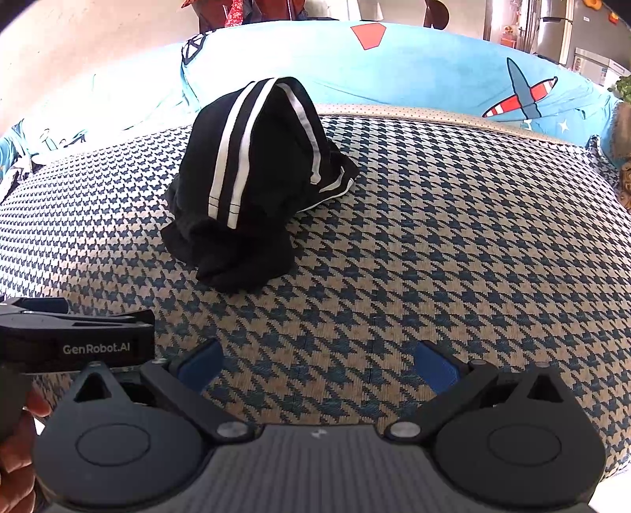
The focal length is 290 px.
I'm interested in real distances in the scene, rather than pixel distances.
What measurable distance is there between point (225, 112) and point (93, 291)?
22.3cm

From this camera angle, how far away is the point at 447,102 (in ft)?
1.376

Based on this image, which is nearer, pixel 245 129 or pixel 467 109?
pixel 245 129

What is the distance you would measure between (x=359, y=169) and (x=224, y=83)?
336 mm

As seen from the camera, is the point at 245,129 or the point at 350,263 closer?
the point at 245,129

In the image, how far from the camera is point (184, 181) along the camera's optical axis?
0.199m

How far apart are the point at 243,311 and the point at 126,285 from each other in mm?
135

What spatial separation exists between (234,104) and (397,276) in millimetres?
185

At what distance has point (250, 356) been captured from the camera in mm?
196

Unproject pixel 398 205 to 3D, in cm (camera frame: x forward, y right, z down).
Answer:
(29.4, 8.4, -7.2)

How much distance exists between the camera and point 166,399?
0.067 metres

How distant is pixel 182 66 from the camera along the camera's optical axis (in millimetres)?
417

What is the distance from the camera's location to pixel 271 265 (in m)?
0.231

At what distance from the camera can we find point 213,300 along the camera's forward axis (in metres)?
0.230

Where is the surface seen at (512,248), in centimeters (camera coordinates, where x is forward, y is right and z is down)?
(24.4, 19.2, -2.5)

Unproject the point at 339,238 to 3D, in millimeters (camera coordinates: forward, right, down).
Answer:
(269, 20, -33)

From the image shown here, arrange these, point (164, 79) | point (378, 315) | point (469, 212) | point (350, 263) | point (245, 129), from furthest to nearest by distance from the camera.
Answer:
point (164, 79) → point (469, 212) → point (350, 263) → point (378, 315) → point (245, 129)

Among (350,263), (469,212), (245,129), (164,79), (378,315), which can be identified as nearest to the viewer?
(245,129)

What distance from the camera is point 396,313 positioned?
21.2cm

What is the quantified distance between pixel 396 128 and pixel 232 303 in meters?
0.351

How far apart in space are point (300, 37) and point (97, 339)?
1.719ft

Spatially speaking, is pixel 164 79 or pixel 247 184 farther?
pixel 164 79

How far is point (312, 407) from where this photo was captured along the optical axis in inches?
6.75
